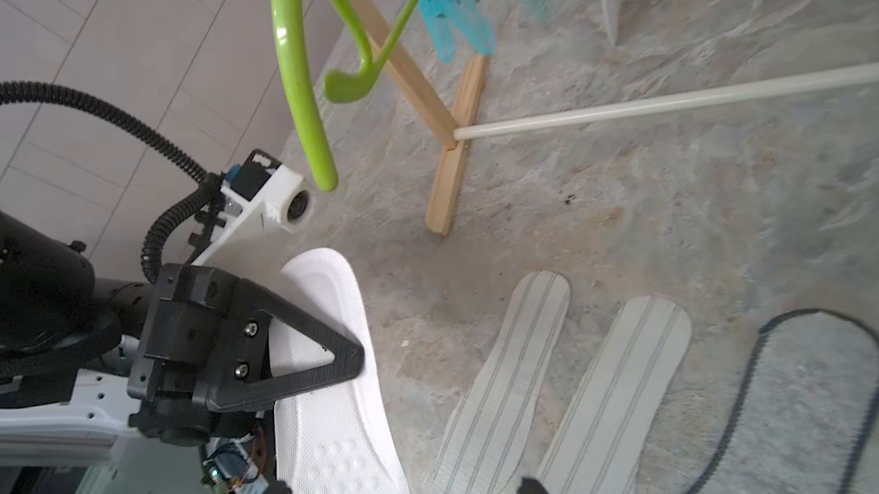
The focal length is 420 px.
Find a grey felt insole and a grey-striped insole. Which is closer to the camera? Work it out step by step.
Grey felt insole: pixel (790, 445), depth: about 26.4 cm
Grey-striped insole: pixel (503, 380), depth: about 38.4 cm
Compare the depths: 26.4 < 38.4
Closer to the camera: grey felt insole
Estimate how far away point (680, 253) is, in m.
0.333
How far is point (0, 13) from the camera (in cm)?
52.4
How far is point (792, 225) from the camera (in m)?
0.298
